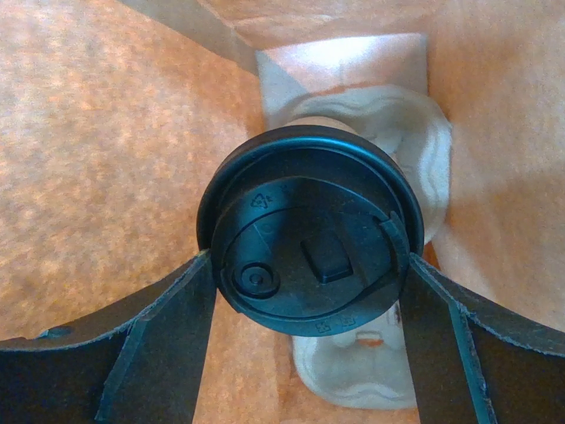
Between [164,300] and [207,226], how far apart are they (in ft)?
0.166

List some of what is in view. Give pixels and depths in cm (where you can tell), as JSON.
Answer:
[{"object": "takeout coffee", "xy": [310, 234], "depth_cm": 12.6}, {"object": "brown paper bag", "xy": [62, 159]}, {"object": "pale pulp cup carrier", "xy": [398, 124]}]

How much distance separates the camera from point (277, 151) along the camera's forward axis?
0.130m

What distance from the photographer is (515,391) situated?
2.39 inches

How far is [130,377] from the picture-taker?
0.077m

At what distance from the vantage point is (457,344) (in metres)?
0.085

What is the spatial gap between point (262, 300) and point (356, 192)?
0.052 m

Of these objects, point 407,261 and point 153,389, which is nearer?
point 153,389

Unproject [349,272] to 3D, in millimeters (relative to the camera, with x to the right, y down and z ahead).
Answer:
(23, 21, 130)

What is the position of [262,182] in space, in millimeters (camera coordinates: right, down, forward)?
(-6, -9, 123)

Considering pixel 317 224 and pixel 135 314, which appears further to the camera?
pixel 317 224

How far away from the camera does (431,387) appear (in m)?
0.104

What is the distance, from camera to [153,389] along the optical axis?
88 mm

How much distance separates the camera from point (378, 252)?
125 millimetres

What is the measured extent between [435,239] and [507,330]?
0.228 meters

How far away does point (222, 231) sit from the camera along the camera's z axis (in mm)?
130

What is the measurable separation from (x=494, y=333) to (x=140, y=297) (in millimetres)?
82

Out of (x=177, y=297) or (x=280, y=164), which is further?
(x=280, y=164)
